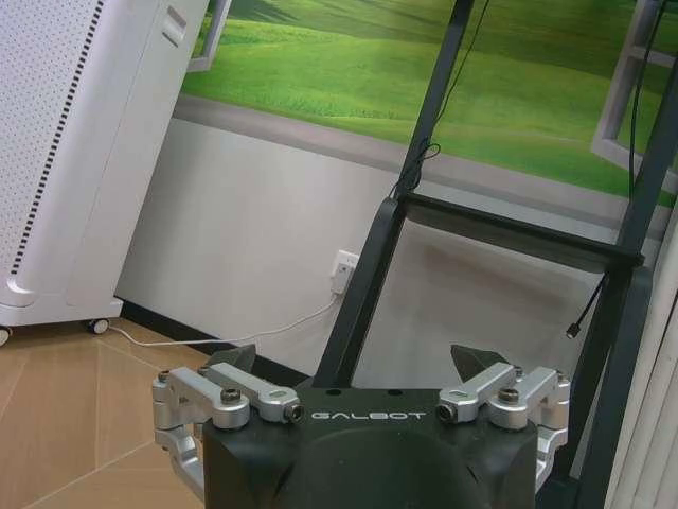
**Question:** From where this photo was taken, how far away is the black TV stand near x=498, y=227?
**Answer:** 0.827 metres

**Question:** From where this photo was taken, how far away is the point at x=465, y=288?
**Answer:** 1.103 metres

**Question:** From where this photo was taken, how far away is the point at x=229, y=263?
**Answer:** 1.284 metres

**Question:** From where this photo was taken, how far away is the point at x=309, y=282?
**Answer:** 1.214 metres

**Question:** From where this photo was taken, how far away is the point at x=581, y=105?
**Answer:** 1.064 metres

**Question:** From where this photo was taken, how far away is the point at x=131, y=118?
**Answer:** 1.001 metres

